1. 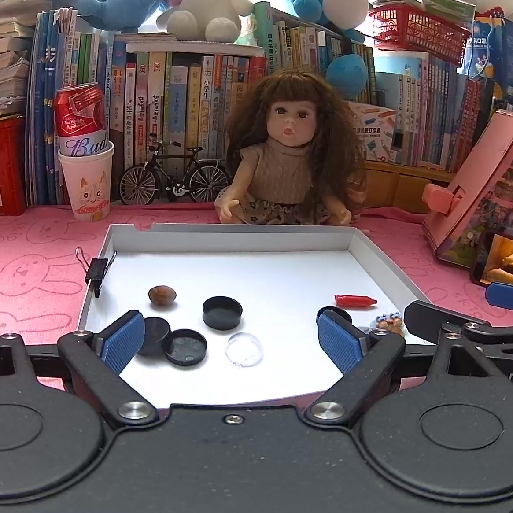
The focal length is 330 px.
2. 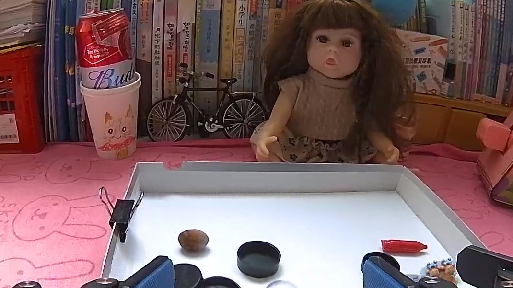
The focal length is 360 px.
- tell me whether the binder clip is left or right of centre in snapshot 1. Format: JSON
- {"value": "left"}
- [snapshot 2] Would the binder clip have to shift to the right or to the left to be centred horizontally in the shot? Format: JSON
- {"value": "right"}
